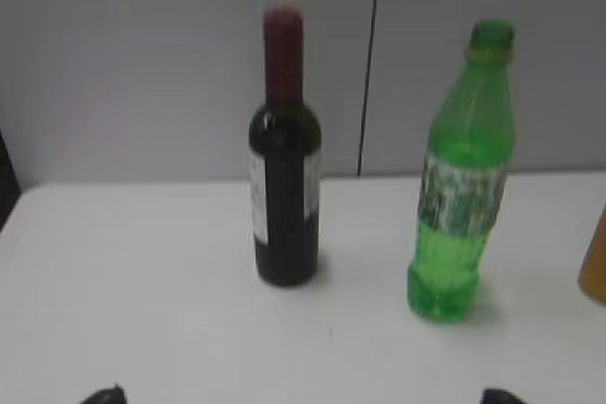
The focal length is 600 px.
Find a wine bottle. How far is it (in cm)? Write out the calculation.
Location: (284, 133)
Opposite edges: (250, 146), (319, 146)
Apparent size = 319 - 250 = 69 px
Real size ≈ 5.5 cm
Depth = focal length × real size / apparent size = 600 × 5.5 / 69 = 47.8 cm
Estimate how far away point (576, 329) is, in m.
0.500
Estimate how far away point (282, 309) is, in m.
0.511
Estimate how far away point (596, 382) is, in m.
0.457
